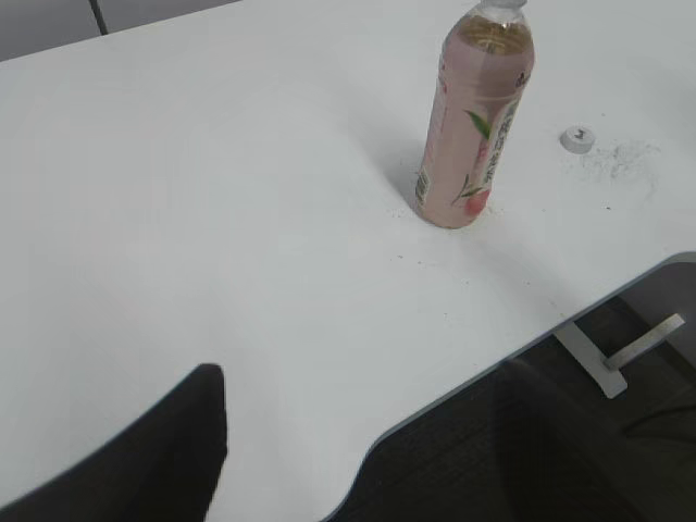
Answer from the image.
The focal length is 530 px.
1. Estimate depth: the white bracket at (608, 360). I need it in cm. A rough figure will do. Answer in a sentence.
The depth of the white bracket at (608, 360) is 110 centimeters.
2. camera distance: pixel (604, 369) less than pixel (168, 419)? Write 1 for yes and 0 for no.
0
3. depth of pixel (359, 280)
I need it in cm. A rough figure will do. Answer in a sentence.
In camera coordinates, pixel (359, 280) has a depth of 42 centimeters.
